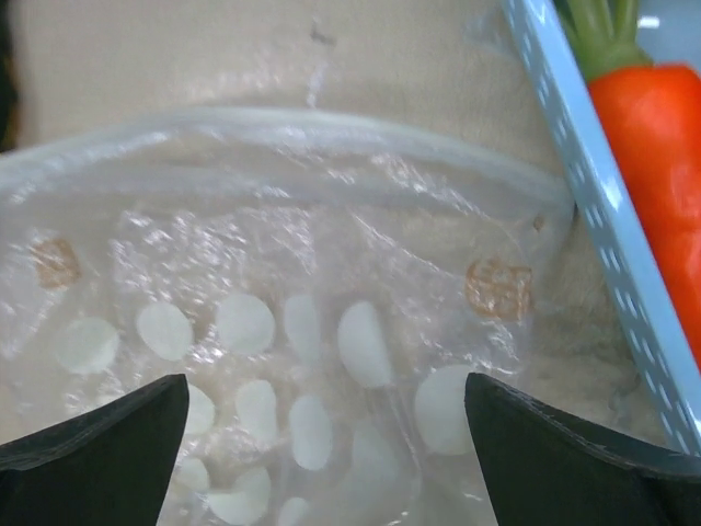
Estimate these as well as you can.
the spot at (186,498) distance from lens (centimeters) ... 24.2
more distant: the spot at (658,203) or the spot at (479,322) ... spot at (479,322)
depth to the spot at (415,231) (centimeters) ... 20.5
